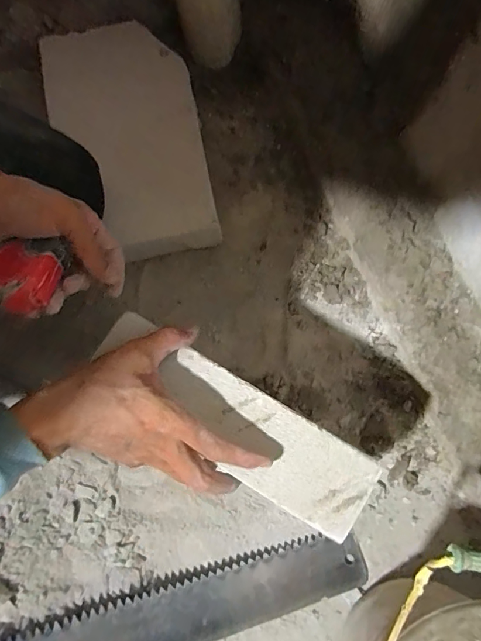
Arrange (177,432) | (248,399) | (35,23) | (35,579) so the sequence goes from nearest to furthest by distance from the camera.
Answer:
(177,432) → (248,399) → (35,579) → (35,23)

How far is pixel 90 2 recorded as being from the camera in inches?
23.32

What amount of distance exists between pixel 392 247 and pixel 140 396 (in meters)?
0.37

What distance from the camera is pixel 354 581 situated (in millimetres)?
511

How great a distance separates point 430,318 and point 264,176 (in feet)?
1.03

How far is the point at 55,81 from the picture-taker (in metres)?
0.56

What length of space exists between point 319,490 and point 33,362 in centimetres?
42.1

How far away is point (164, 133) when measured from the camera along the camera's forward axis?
54.0 cm

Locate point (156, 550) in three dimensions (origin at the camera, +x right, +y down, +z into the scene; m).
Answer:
(-0.108, 0.294, 0.521)

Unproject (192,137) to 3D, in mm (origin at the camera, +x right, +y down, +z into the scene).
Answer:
(-63, -240, 532)

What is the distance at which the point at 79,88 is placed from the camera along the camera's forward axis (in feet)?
1.82

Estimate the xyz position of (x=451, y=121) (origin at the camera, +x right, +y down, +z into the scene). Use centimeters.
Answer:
(22.1, -20.9, 42.6)

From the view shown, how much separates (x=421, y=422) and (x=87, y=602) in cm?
48.1

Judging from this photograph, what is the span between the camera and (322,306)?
0.58 metres

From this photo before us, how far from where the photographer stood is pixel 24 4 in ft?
1.86

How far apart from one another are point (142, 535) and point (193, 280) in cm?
34.8

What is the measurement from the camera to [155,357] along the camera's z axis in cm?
34.2

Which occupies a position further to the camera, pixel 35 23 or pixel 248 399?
pixel 35 23

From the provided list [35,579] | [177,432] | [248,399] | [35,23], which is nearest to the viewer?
[177,432]

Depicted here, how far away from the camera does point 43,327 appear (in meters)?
0.58

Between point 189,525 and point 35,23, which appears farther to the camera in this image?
point 35,23

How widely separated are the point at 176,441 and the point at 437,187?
420 mm
